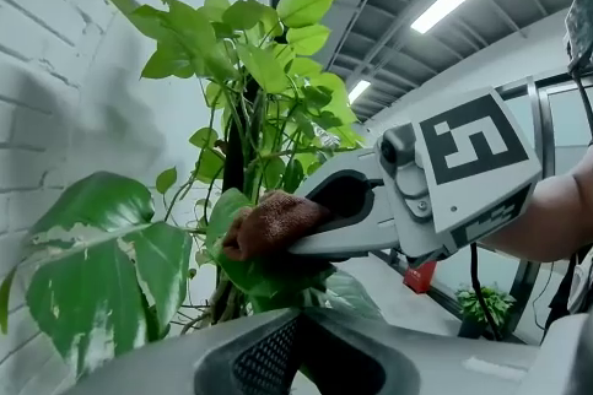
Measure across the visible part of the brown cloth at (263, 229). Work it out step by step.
Actual span ≈ 7.9 cm
Edges: (226, 256), (306, 199)
Apparent span = sqrt((306 - 226)^2 + (256 - 199)^2) = 98 px
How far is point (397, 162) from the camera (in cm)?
12.2
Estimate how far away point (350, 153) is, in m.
0.17
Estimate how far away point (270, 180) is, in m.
0.41
